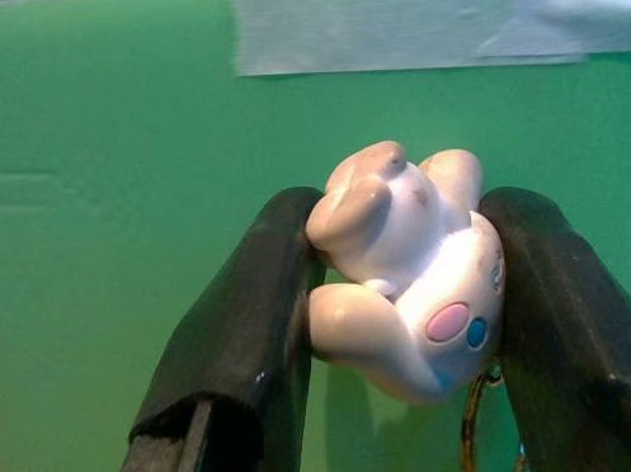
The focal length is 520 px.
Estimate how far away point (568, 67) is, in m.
0.098
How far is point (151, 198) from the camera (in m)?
0.117
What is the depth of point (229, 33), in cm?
10.7
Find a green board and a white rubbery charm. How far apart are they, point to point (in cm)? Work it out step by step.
Green board: at (114, 155), depth ≈ 11.6 cm
White rubbery charm: at (396, 223), depth ≈ 7.7 cm
Gap in the image plane ≈ 6.1 cm
Depth gap = 11.6 - 7.7 = 3.9 cm
Total distance = sqrt(gap in the image plane^2 + depth gap^2) = sqrt(6.1^2 + 3.9^2) = 7.2 cm
